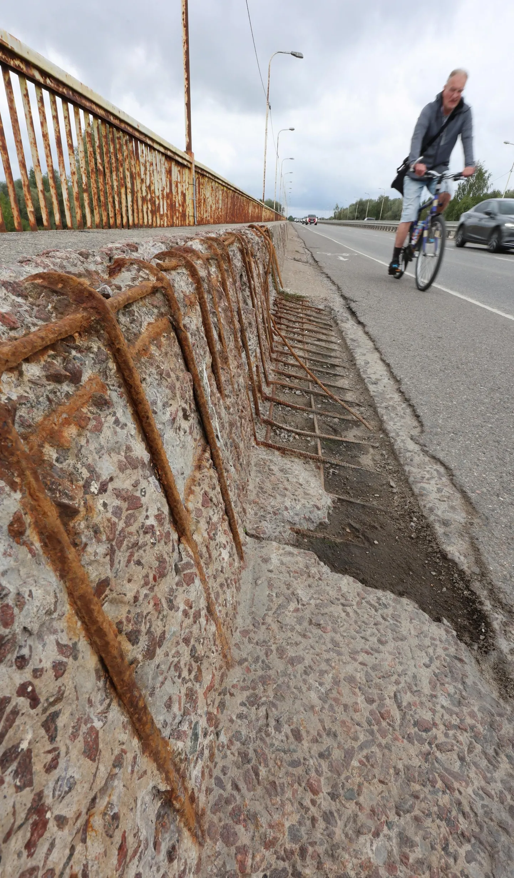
physical length of the man riding bicycle at column 434, row 154 ... 5.4ft
the man riding bicycle at column 434, row 154_width ... 1.7ft
camera range to the man riding bicycle at column 434, row 154 ... 13.1ft
